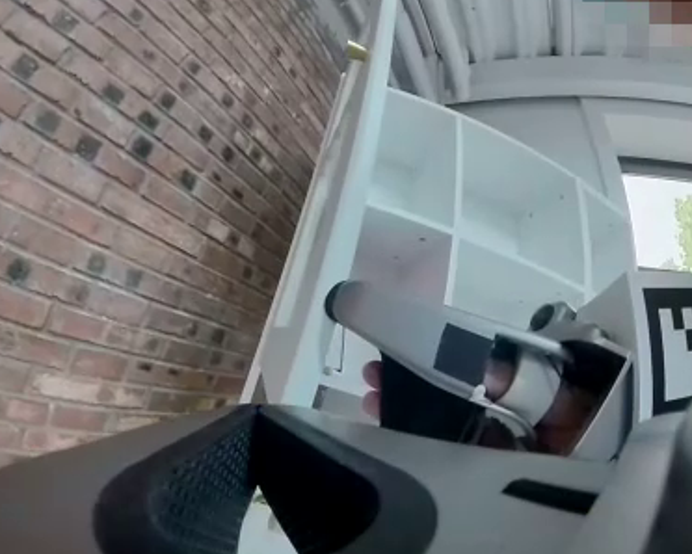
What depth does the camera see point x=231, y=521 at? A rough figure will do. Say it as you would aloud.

Eight centimetres

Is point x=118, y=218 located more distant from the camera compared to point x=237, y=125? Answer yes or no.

No

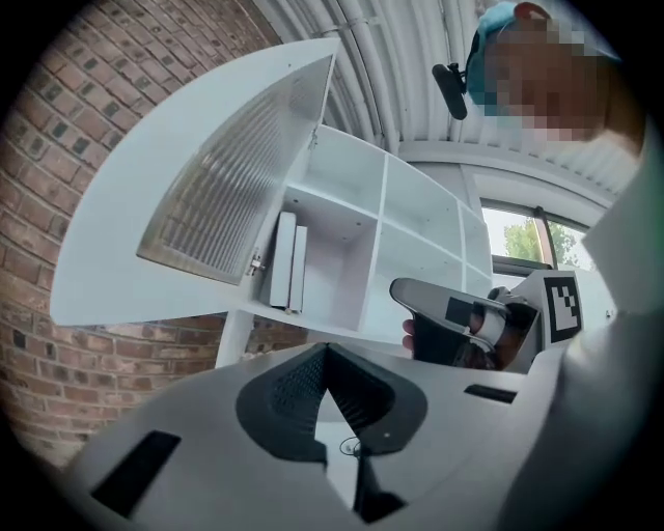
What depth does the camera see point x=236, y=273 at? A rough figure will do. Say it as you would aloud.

Twenty-four centimetres

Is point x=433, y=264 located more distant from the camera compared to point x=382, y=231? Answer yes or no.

Yes

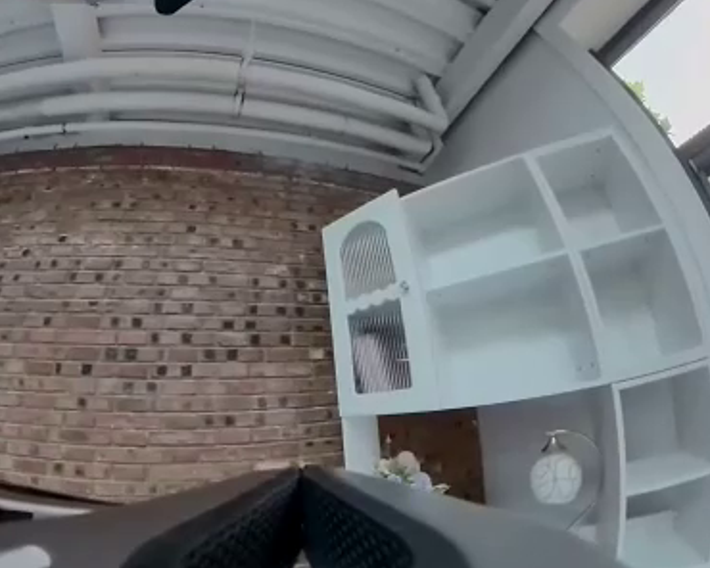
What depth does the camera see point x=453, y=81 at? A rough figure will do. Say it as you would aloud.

One hundred forty-six centimetres

